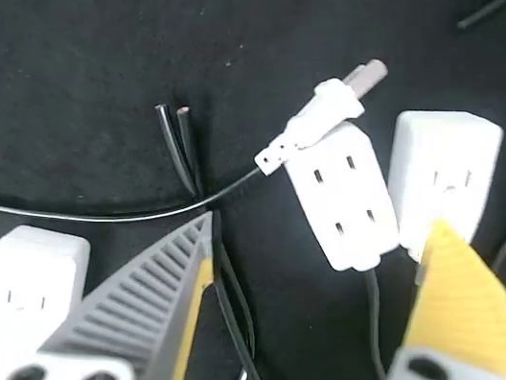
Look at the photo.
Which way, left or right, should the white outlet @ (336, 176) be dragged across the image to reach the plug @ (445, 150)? right
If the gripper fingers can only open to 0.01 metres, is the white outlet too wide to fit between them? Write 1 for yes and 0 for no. 1
